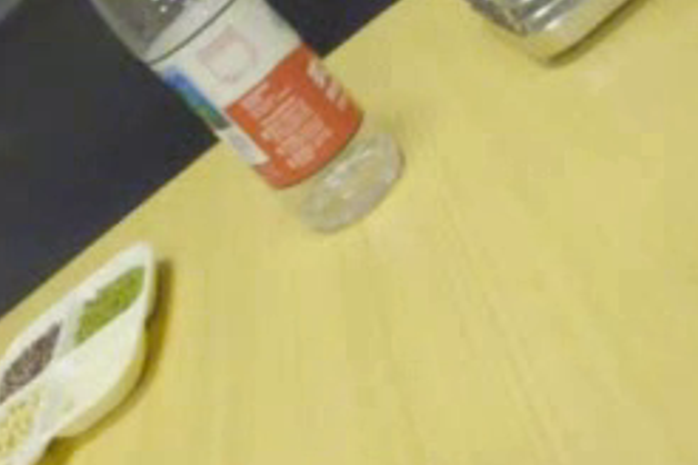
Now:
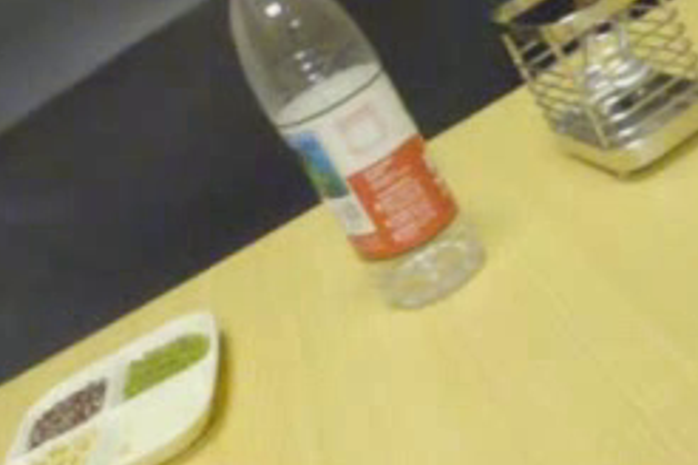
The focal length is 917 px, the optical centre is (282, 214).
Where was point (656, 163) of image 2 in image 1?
[582, 43]
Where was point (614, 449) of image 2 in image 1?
[495, 419]
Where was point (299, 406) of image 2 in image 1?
[225, 348]
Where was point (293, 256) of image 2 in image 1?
[238, 171]
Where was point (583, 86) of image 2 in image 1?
out of view
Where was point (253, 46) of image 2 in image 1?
out of view
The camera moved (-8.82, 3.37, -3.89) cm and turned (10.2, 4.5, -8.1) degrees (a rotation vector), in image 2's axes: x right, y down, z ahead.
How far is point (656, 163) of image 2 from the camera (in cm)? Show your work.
Match in image 1: (582, 43)
Lens distortion: too large to triangulate
Estimated depth ≈ 48.3 cm
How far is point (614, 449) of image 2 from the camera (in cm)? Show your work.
Match in image 1: (495, 419)
Lens distortion: too large to triangulate
Estimated depth ≈ 30.6 cm
